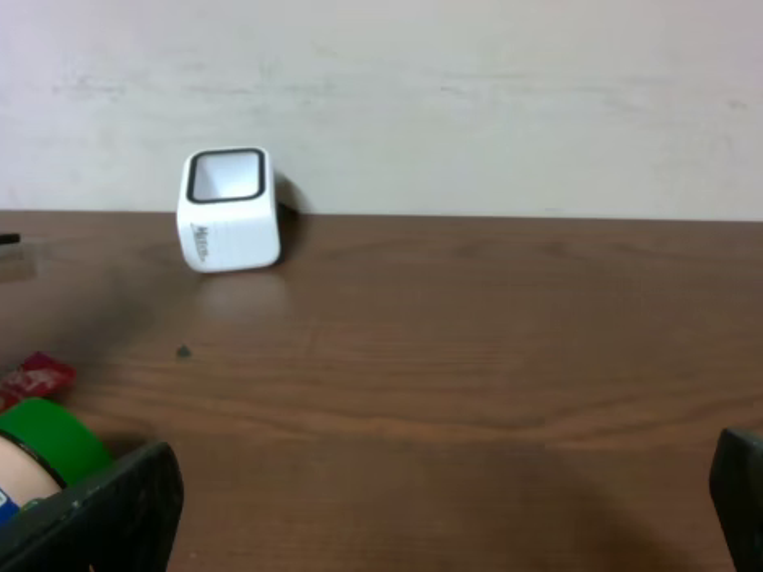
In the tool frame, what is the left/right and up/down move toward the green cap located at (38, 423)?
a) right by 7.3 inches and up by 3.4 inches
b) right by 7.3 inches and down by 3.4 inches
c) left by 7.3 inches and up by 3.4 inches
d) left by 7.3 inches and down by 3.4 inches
d) left by 7.3 inches and down by 3.4 inches
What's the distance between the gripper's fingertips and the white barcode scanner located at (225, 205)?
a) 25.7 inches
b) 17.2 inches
b) 17.2 inches
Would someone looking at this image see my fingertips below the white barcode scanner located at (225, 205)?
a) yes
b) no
a) yes
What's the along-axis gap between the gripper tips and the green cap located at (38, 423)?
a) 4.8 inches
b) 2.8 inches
a) 4.8 inches
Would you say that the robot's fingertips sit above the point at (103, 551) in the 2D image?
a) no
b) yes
b) yes
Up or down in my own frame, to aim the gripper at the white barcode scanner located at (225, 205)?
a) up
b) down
b) down
